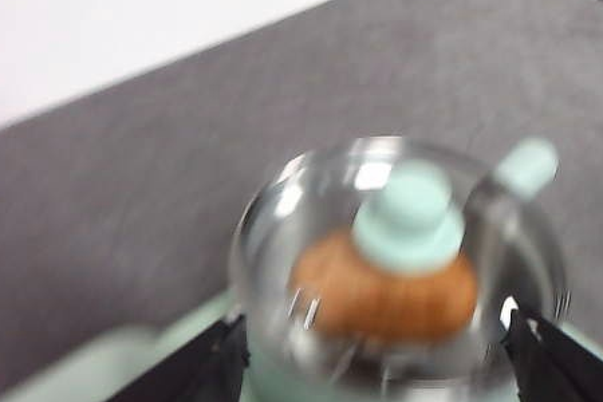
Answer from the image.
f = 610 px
Relative to the camera, the knob @ (406, 213) sits at a depth of twenty-six centimetres.
Looking down the gripper's axis, the fingertips are behind the orange-brown potato @ (383, 288) by thirteen centimetres.
In the left-right direction, the knob @ (406, 213) is displaced from the claw by one centimetre right.
